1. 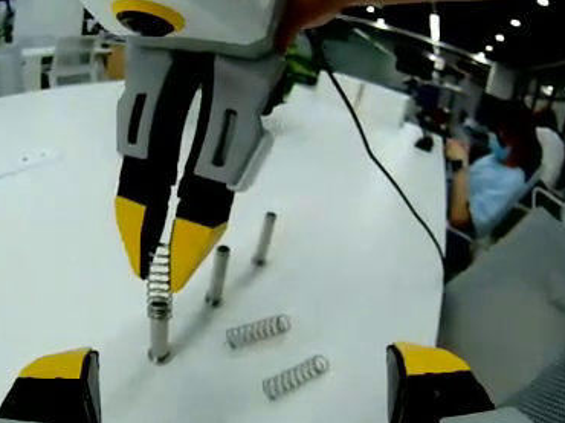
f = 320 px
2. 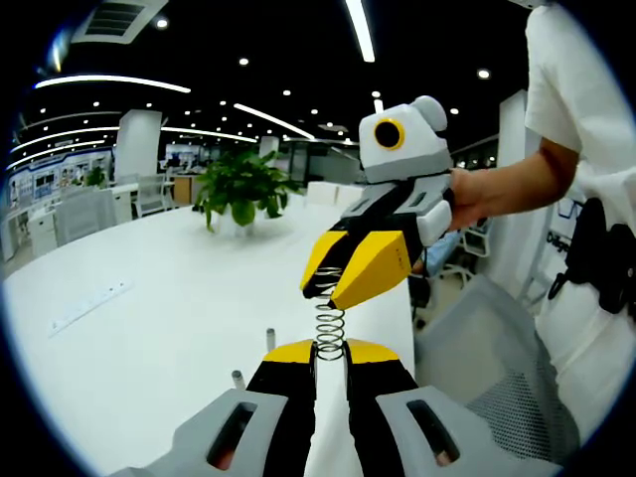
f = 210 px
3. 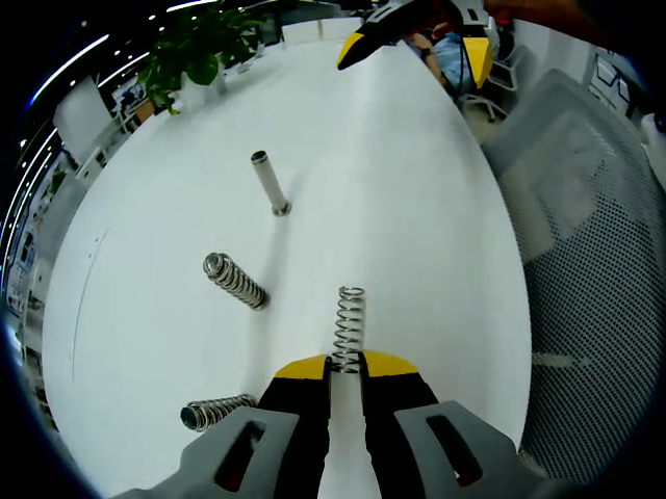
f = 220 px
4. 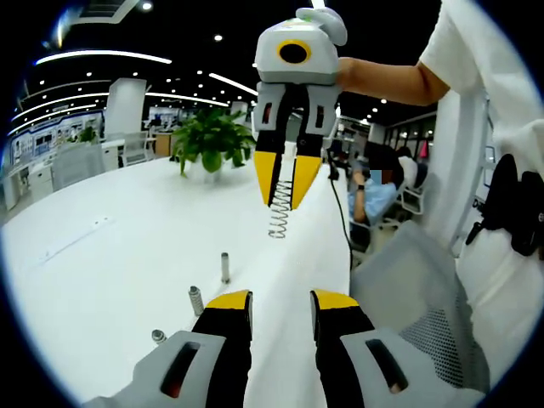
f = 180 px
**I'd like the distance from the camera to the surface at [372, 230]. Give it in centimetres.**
104.1 cm.

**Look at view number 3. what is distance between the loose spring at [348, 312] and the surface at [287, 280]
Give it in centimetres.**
4.9 cm.

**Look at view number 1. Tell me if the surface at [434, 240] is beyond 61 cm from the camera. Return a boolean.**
False

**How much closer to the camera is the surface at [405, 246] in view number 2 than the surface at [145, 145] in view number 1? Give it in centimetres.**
4.2 cm.

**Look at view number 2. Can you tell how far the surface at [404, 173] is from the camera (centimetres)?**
16.7 cm.

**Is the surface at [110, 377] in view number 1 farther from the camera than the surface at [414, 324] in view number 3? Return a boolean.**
True

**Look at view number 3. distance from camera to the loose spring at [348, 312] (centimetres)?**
13.8 cm.

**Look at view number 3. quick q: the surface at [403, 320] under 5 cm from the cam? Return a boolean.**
False

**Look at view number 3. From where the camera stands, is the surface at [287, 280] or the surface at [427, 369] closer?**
The surface at [427, 369].

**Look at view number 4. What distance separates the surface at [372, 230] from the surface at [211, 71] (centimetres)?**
564.5 cm.

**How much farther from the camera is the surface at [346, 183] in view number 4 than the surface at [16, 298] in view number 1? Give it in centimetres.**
92.7 cm.

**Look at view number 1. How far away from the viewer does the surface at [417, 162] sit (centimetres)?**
92.4 cm.

